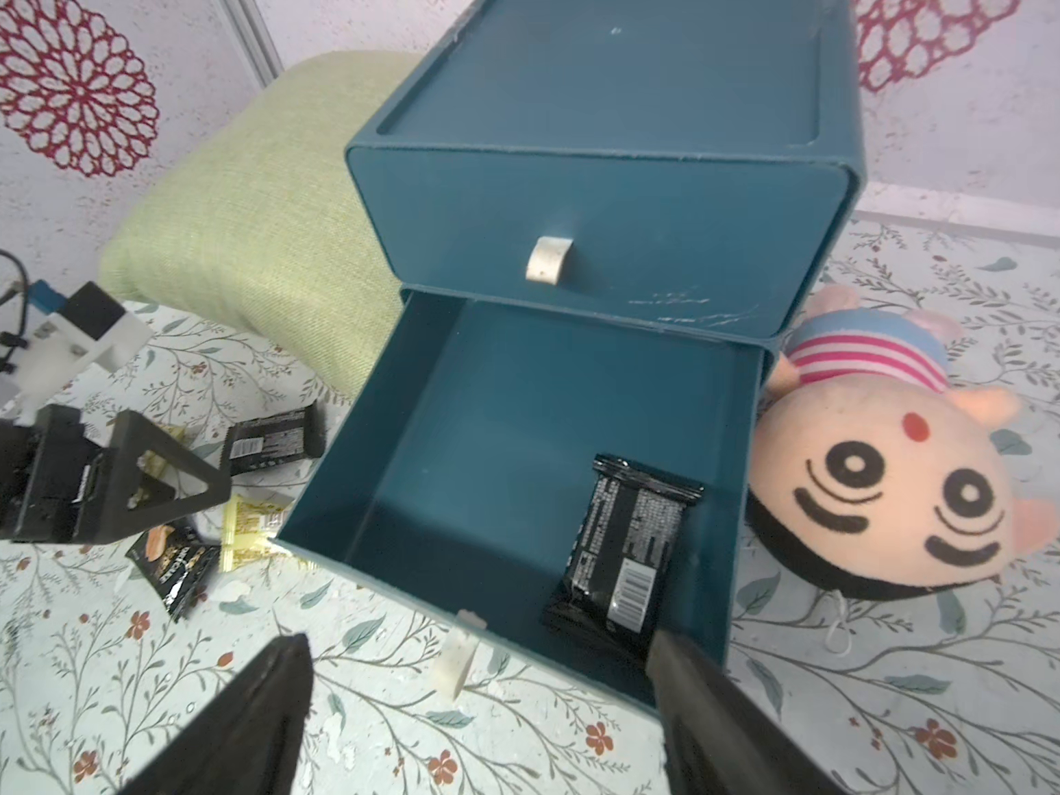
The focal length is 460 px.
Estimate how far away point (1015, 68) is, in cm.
35.1
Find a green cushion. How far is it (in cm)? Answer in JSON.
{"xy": [249, 244], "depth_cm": 36.3}
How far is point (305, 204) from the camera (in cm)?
36.3
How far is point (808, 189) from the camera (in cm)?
14.0
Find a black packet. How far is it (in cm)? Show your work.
Pixel: (605, 601)
Edge pixels: (590, 645), (651, 468)
Apparent span = sqrt((651 - 590)^2 + (645 - 468)^2) = 187 px
True span: about 8.5 cm
Depth = focal length * true span / apparent span = 460 * 8.5 / 187 = 20.9 cm
